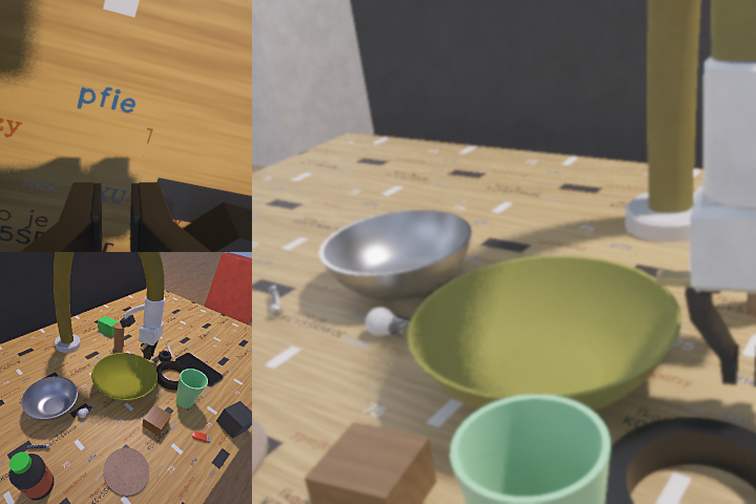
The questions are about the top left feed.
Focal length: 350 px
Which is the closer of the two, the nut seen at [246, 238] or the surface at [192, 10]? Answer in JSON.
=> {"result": "surface at [192, 10]"}
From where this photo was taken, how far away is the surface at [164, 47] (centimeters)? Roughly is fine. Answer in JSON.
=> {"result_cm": 12}
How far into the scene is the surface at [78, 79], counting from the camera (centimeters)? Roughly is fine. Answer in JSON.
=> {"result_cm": 12}
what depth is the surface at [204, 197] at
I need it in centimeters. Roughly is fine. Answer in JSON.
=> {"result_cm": 15}
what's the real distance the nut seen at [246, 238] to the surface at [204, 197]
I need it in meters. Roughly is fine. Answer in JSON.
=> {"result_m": 0.02}
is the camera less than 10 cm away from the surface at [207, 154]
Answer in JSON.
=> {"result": false}
